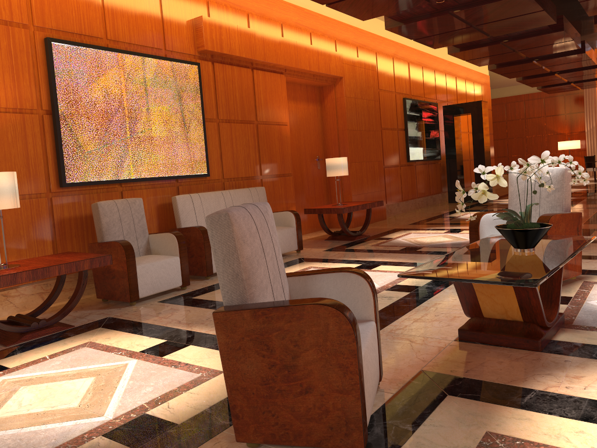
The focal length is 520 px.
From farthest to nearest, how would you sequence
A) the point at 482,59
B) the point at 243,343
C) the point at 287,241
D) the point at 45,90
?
the point at 482,59
the point at 287,241
the point at 45,90
the point at 243,343

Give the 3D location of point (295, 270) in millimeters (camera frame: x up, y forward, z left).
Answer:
(-756, 5779, 36)

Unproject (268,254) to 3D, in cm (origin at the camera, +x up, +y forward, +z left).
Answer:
(-23, 233, 14)

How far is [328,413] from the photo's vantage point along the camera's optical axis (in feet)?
6.38

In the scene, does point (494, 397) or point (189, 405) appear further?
point (189, 405)

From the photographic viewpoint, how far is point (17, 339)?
3829 mm

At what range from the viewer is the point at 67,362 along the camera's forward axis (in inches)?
130

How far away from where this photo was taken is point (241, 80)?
7295mm

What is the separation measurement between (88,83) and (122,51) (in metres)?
0.59

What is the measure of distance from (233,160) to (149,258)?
2.49 m

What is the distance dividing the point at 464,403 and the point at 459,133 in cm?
1183

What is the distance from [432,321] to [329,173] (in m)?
4.53

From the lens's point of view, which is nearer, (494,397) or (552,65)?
(494,397)

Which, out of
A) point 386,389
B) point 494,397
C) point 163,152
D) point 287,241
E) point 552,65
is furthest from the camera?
point 552,65

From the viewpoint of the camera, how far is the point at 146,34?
5.99m

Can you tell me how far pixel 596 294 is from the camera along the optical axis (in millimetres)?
3892

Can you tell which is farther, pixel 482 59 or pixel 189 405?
pixel 482 59

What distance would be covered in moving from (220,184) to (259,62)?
6.50 feet

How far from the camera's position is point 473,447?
1965 mm

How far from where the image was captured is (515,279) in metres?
2.53

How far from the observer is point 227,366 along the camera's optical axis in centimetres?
204

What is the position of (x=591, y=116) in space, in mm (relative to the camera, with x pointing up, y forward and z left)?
(3563, 21181, -12012)

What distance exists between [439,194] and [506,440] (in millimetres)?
11850
